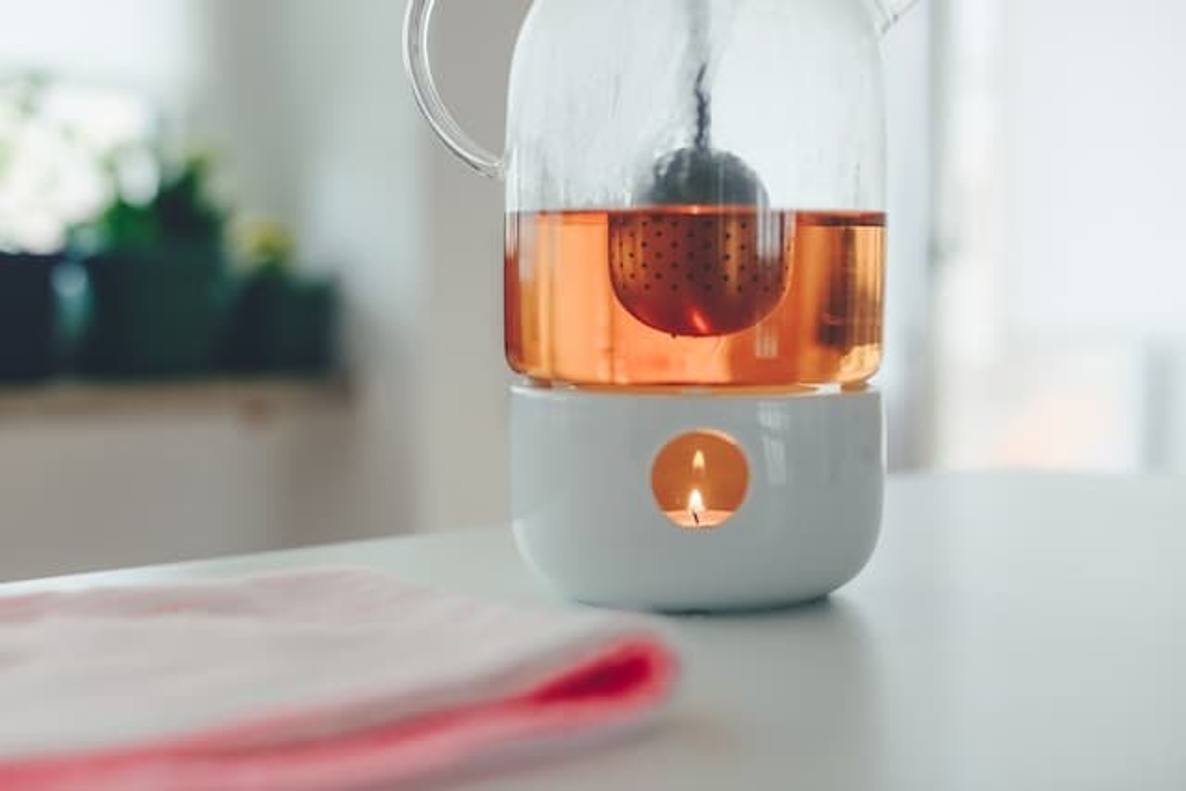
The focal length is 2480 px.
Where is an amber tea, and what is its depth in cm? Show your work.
Position in the image: (695, 295)
Edge pixels: (506, 295), (881, 299)
Size in pixels = sqrt((881 - 506)^2 + (299 - 295)^2) = 375 px
True size: about 13.3 cm
Distance from the camera = focal length * true size / size in pixels = 2480 * 13.3 / 375 = 88.0 cm
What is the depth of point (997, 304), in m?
3.14
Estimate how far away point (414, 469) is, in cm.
226.9
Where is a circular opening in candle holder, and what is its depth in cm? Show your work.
Position in the image: (699, 480)
Edge pixels: (675, 525), (725, 434)
Size in pixels = sqrt((725 - 675)^2 + (525 - 434)^2) = 104 px
True size: about 3.7 cm
Distance from the camera = focal length * true size / size in pixels = 2480 * 3.7 / 104 = 88.2 cm
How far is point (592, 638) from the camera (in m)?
0.70
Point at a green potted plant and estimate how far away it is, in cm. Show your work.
Position in the image: (156, 280)
Edge pixels: (134, 376), (188, 158)
Size in pixels = sqrt((188 - 134)^2 + (376 - 158)^2) = 225 px
True size: about 20.4 cm
Distance from the camera = focal length * true size / size in pixels = 2480 * 20.4 / 225 = 224.9 cm
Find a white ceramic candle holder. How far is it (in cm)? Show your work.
Position in the image: (697, 495)
Edge pixels: (512, 491), (879, 495)
Size in pixels = sqrt((879 - 512)^2 + (495 - 491)^2) = 367 px
True size: about 13.0 cm
Distance from the camera = focal length * true size / size in pixels = 2480 * 13.0 / 367 = 87.8 cm
